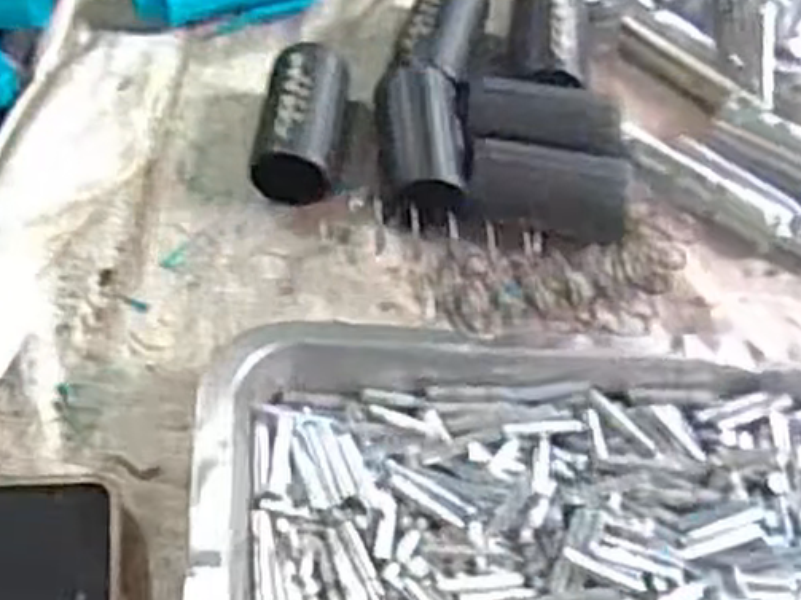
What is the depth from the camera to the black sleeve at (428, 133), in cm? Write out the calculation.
Edge pixels: (416, 64), (430, 221)
Real size across the view ≈ 6.3 cm
Size in the image = √((430 - 416)² + (221 - 64)²) = 158 px
Focal length ≈ 1140 px
Distance from the camera = focal length × real size / size in the image = 1140 × 6.3 / 158 = 45.5 cm
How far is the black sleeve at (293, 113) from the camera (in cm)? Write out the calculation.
Edge pixels: (323, 43), (282, 204)
Real size across the view ≈ 6.7 cm
Size in the image = √((323 - 282)² + (204 - 43)²) = 166 px
Distance from the camera = focal length × real size / size in the image = 1140 × 6.7 / 166 = 46.0 cm
